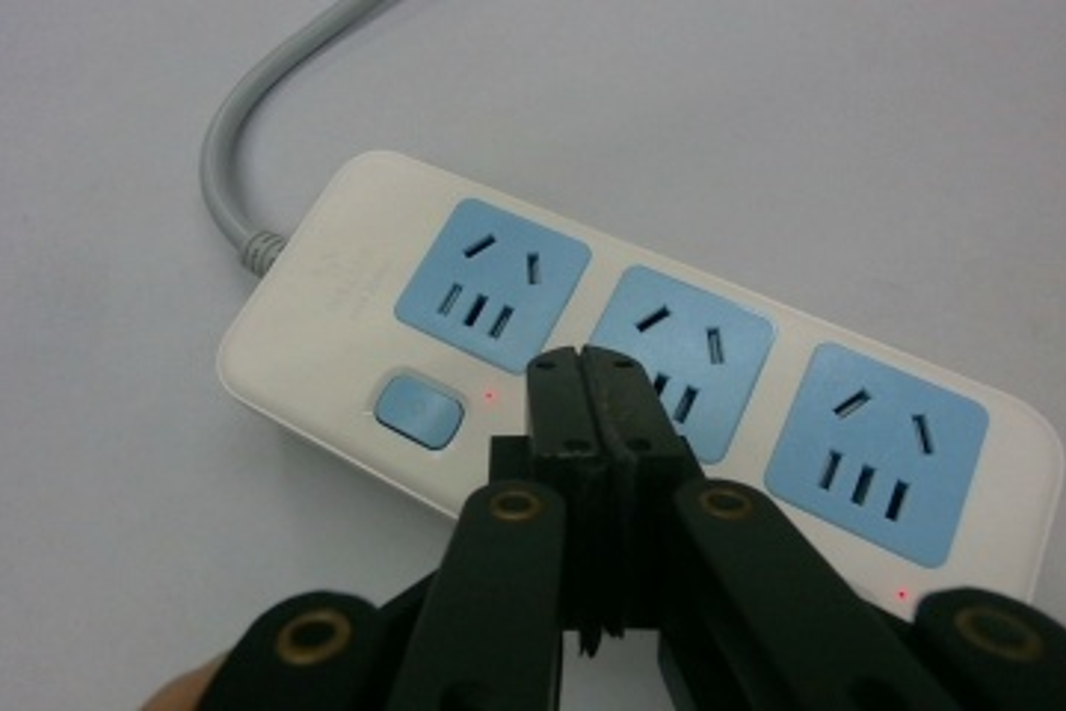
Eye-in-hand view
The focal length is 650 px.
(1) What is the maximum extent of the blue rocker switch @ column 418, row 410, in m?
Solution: 0.018 metres
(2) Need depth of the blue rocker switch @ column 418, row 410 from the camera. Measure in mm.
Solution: 135 millimetres
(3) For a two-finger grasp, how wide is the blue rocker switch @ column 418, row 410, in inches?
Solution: 0.5 inches
